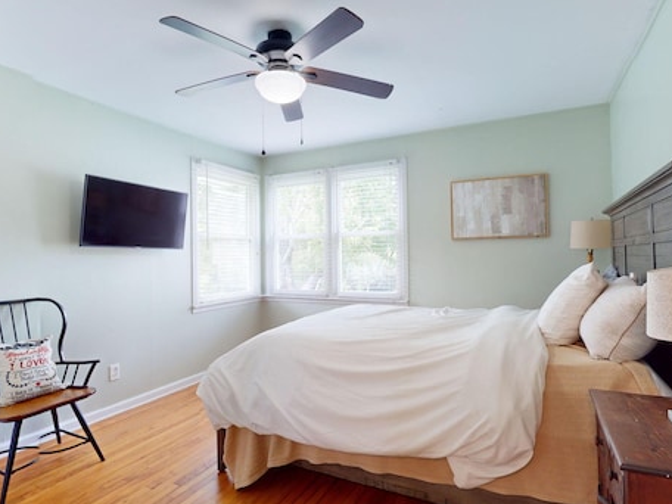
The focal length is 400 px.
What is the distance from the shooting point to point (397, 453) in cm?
179

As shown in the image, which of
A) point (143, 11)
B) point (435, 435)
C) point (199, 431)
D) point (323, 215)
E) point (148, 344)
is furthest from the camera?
point (323, 215)

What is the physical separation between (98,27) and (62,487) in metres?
2.51

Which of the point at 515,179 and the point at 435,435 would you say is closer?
the point at 435,435

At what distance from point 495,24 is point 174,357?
3.63 meters

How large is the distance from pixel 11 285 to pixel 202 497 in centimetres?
190

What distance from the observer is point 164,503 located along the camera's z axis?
2.06 meters

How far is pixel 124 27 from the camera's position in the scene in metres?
2.17

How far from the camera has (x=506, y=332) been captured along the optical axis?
6.57 ft

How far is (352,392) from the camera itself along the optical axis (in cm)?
194

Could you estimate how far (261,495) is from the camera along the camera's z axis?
211 cm

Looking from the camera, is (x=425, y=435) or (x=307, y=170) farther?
(x=307, y=170)

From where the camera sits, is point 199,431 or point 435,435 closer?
point 435,435

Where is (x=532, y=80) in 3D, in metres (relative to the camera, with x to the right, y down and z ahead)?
(1.41, -1.23, 2.86)

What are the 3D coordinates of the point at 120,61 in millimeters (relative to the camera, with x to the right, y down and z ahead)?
(-1366, -1208, 2537)

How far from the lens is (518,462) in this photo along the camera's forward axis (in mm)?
1659

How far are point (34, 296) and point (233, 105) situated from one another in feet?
6.60

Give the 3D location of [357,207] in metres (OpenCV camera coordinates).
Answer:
(0.23, -0.49, 4.36)

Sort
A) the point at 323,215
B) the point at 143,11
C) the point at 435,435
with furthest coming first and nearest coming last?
the point at 323,215, the point at 143,11, the point at 435,435

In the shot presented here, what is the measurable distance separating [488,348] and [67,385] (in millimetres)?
2733

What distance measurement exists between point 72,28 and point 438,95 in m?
2.41

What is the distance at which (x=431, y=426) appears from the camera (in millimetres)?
1744

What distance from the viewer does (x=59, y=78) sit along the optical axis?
2.77m
